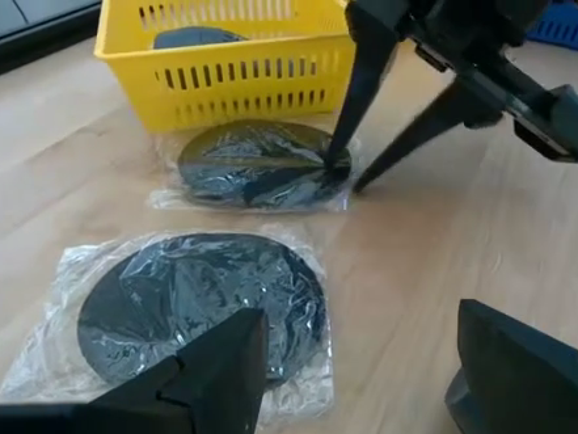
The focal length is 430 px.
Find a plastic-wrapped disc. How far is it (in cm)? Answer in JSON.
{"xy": [199, 276], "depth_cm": 18.7}
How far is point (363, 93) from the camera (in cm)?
21.6
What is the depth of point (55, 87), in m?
0.319
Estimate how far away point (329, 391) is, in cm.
15.9
